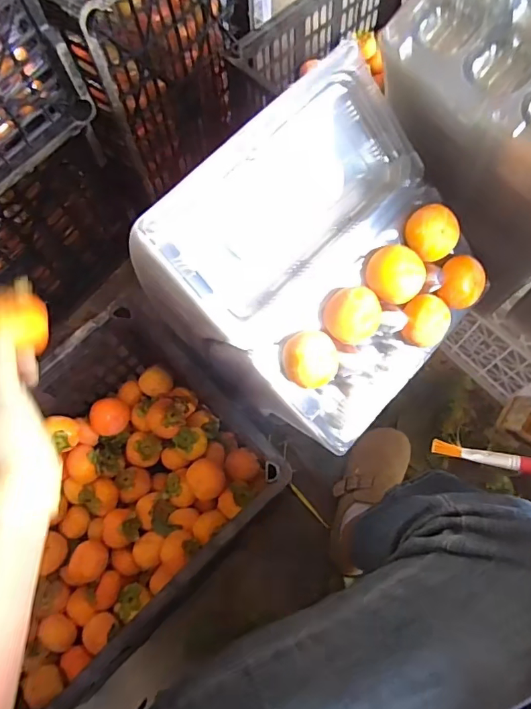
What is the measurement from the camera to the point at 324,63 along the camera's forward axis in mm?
400

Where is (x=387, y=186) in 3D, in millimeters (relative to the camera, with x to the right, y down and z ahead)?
(123, -169, 458)

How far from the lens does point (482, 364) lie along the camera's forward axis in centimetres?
85.5

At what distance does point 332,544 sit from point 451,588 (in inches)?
17.17

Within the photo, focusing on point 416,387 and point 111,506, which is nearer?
point 111,506

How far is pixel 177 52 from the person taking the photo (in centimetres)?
77.1

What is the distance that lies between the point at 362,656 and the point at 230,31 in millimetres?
998

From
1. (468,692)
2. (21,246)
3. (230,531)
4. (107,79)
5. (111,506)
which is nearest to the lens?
(468,692)

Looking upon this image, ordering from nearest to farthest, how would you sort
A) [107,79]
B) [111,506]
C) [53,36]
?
[53,36] → [107,79] → [111,506]

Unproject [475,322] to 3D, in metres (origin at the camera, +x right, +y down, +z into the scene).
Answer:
(0.364, -0.055, 0.788)

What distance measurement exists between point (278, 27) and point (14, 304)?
81.8cm

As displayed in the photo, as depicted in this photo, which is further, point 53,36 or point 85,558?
point 85,558

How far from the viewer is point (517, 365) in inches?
30.68

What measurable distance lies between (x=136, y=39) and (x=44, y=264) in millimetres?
427

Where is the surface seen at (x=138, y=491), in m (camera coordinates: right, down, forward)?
(-0.211, 0.228, 0.756)

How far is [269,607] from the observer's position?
29.28 inches

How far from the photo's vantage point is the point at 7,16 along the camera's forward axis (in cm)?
56.7

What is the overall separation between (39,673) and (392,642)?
1.861 ft

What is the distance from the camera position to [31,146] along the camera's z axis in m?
0.684

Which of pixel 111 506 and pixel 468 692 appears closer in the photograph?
pixel 468 692

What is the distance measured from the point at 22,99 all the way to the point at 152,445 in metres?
0.553

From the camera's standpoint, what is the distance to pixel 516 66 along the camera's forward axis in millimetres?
382

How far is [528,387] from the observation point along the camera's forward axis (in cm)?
79.1
